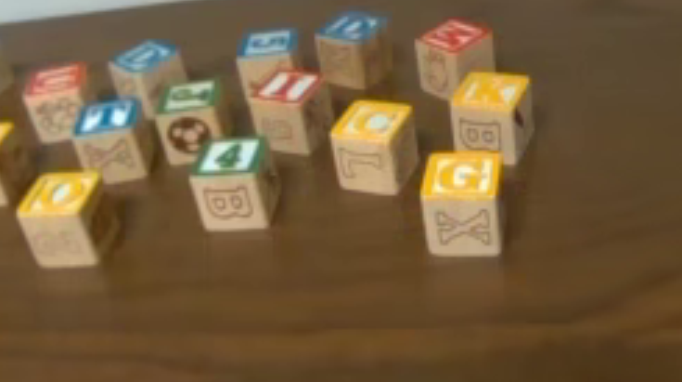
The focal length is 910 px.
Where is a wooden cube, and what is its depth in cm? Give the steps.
Location: (68, 218)
Edge pixels: (21, 223), (115, 216)
Apparent span = sqrt((115 - 21)**2 + (223 - 216)**2) = 94 px
Real span ~ 3.9 cm
Distance from the camera = focal length * real span / apparent span = 910 * 3.9 / 94 = 37.8 cm
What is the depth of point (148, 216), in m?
0.420
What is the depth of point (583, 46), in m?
0.497
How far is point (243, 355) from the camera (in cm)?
33.7
